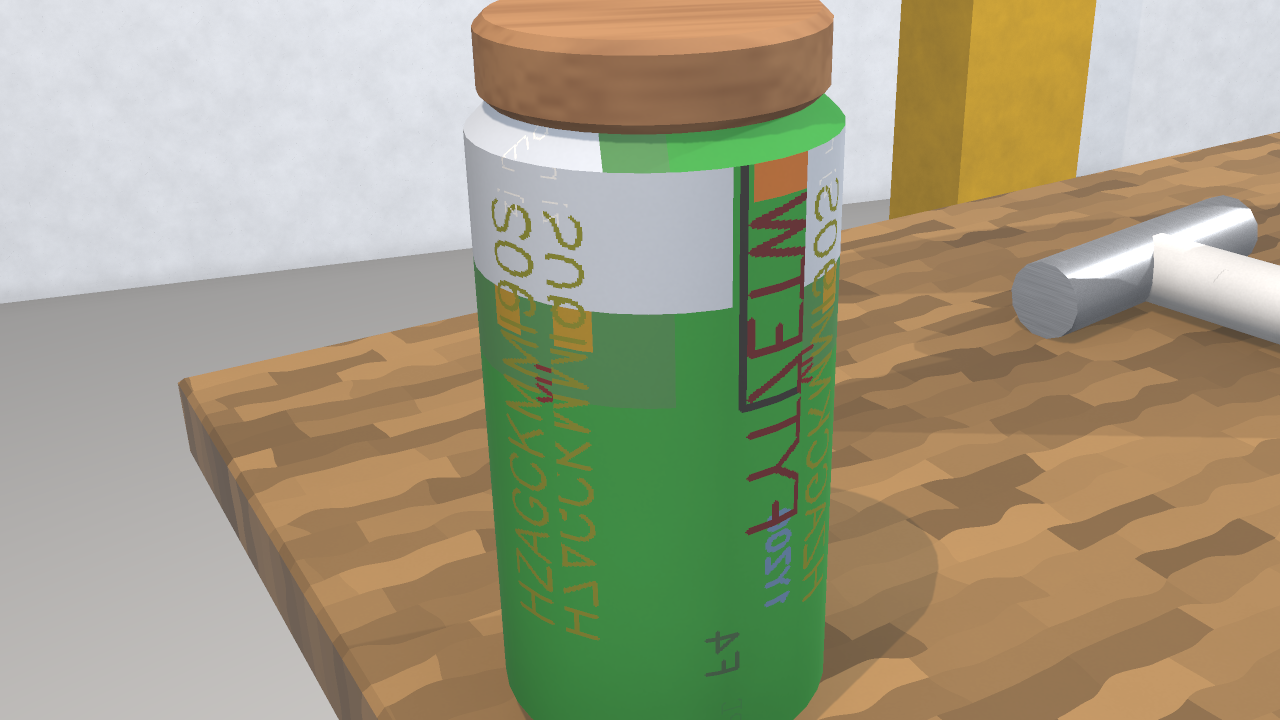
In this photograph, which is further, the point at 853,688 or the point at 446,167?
the point at 446,167

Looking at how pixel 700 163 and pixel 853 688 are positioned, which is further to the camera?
pixel 853 688

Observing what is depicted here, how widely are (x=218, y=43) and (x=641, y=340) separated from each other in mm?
2508

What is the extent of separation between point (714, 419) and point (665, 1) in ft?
0.25

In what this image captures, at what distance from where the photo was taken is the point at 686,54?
0.21m

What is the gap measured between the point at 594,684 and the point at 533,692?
1.9cm

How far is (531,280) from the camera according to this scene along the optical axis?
22.7cm

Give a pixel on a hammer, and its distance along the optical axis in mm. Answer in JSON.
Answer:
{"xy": [1158, 274], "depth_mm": 463}

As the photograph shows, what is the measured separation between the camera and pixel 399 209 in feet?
9.03

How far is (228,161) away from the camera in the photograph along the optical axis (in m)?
2.62

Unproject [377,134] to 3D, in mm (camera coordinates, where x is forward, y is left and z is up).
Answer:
(2679, 526, 452)

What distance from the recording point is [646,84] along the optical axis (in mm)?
209

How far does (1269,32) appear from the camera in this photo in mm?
3182

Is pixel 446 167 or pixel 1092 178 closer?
pixel 1092 178

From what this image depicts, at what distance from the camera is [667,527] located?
9.41 inches

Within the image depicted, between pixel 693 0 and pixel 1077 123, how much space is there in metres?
2.06

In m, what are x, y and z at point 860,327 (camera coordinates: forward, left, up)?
(0.468, -0.077, 0.011)

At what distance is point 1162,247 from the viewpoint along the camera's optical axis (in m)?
0.47
